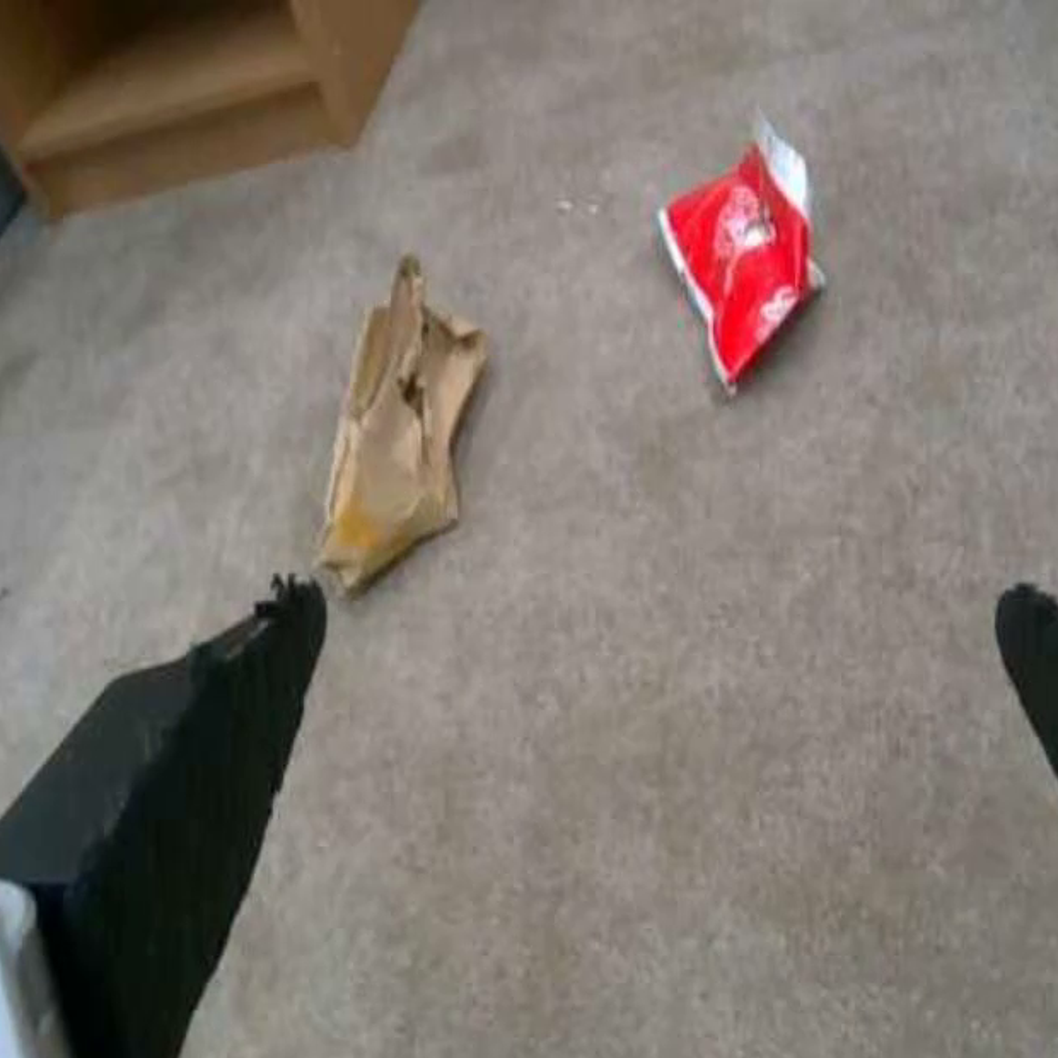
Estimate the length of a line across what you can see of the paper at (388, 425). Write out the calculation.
Real size ≈ 7.4 cm
Edges: (341, 417), (452, 437)
Size in pixels = sqrt((452 - 341)^2 + (437 - 417)^2) = 113 px
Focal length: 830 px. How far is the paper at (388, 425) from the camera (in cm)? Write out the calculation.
Distance = focal length * real size / size in pixels = 830 * 7.4 / 113 = 54.4 cm
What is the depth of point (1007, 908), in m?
0.336
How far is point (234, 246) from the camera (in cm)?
80.9
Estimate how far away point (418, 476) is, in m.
0.519
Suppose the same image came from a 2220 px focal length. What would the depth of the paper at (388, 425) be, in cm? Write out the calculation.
Distance = focal length * real size / size in pixels = 2220 * 7.4 / 113 = 145.4 cm
